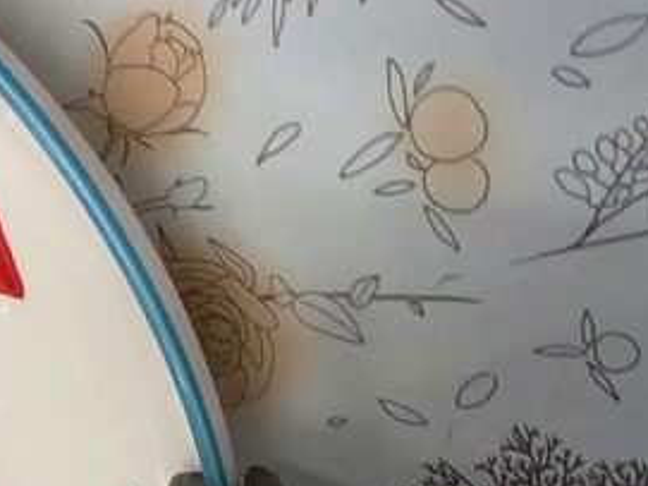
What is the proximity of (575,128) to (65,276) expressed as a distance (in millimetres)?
78

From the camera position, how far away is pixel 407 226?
0.432ft

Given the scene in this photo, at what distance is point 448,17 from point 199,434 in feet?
0.208

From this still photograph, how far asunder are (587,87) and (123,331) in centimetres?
7.5

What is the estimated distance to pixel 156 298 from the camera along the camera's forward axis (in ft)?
0.417

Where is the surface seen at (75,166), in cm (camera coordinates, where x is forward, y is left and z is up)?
(12.7, 3.4, 1.0)

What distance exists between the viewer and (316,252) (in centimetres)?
13.8

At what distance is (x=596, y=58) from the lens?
0.117 meters

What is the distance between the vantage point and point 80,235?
142 millimetres

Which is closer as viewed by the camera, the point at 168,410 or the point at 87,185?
the point at 87,185

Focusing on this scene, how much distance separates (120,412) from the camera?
15.0 centimetres

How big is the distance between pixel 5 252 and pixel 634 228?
0.094 meters

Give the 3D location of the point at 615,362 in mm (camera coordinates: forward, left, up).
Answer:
(126, -38, -16)

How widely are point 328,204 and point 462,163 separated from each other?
0.065 feet

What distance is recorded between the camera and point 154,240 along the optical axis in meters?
0.148

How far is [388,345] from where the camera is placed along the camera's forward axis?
138 mm

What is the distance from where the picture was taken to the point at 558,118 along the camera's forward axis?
4.73 inches

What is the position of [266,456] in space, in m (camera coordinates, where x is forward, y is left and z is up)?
(0.153, 0.010, -0.035)

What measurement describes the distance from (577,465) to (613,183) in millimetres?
40
